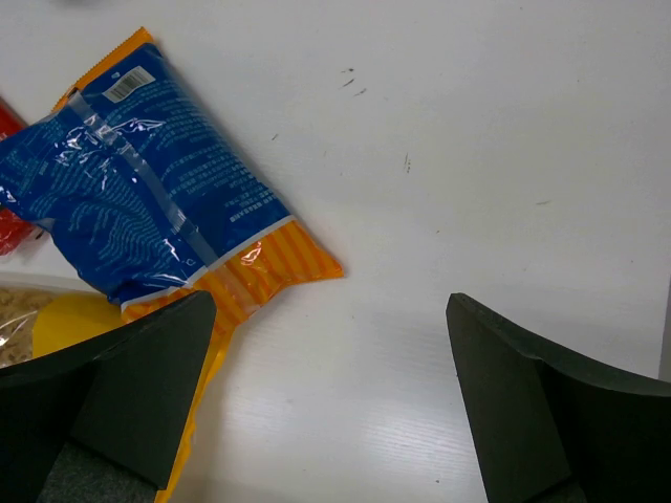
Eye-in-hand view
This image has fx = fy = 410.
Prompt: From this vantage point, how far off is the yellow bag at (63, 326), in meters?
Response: ~0.324 meters

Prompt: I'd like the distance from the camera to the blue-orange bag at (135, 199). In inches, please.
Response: ~12.0 inches

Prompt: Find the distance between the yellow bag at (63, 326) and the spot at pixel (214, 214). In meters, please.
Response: ~0.158 meters

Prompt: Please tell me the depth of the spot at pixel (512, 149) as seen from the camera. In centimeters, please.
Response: ~35.0 centimeters

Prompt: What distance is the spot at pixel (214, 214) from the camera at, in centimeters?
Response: ~29.8 centimeters

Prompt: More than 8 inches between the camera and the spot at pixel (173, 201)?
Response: yes

